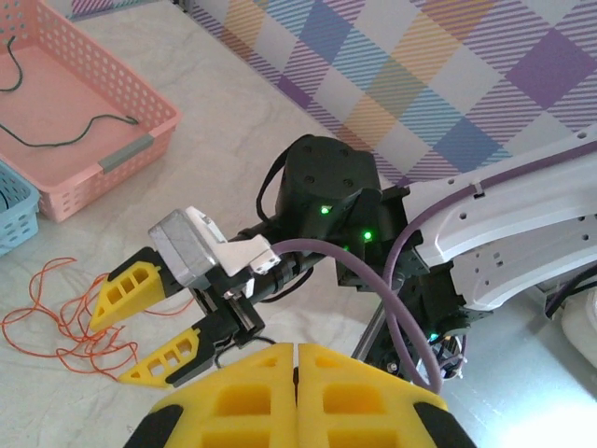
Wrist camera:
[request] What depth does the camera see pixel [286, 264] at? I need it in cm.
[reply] Roughly 29 centimetres
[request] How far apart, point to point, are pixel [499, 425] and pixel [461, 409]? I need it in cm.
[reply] Roughly 7 centimetres
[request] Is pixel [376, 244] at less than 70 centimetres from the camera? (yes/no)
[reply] Yes
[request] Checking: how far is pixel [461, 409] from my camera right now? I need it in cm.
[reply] Roughly 54 centimetres
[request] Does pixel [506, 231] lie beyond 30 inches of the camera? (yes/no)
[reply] No
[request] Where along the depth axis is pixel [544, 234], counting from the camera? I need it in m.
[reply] Roughly 0.36 metres
